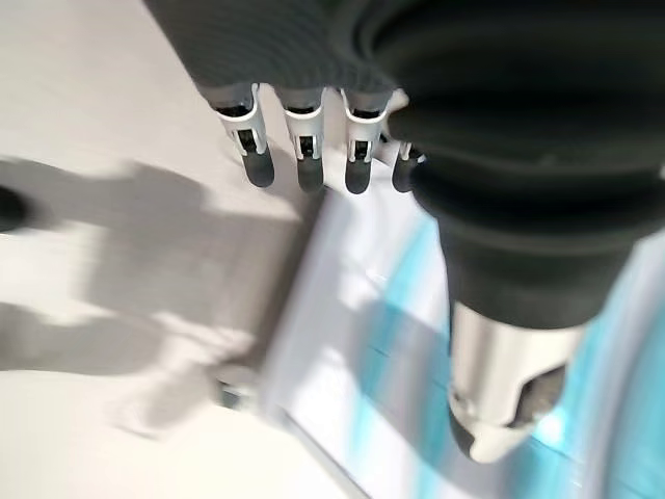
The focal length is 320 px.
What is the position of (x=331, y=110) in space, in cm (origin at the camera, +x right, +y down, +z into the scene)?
(1.3, -43.2, 84.0)

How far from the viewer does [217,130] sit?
68.9cm

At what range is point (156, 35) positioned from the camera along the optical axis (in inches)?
23.72

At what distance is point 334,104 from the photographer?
84.2cm

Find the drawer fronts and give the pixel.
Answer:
(416,375)

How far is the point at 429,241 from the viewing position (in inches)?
19.92

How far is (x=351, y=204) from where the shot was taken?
0.69 m

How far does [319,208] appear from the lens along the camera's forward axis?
880 mm

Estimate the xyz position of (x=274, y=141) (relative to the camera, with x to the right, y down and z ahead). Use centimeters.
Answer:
(-12.6, -32.0, 76.7)

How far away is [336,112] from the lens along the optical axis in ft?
2.77

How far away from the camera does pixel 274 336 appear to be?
0.87 meters
